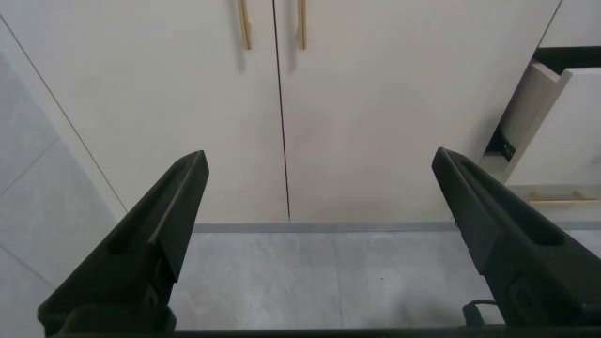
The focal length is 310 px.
Has the spot at <230, 283> got more than 1500mm of space between it and the camera? Return a boolean.
Answer:
False
Distance of the spot at <223, 190> relative to the spot at <362, 302> in mm? Roughly is fine. Number only.
Answer:
428
Tell me the distance from the camera to the spot at <344, 69>. Measure in mm. Roughly is fine. Number only.
Answer:
491
how far away is the spot at <541, 31> from the camera in this shot
Measure in mm. Roughly is fine. Number only.
Answer:
446
What's the camera's distance to the spot at <320, 103> in mm? Roughly is fine. Number only.
Answer:
535
Depth reading at the spot at <94, 211> in mm? Roughly is fine. Number only.
Answer:
705
Say how far the spot at <230, 283> is from the spot at <541, 31>. Measure in mm. Roughly is fine. Number only.
Answer:
800
Distance, the spot at <94, 211> to the spot at <344, 69> in mm? Roughly is fine. Number only.
Answer:
642
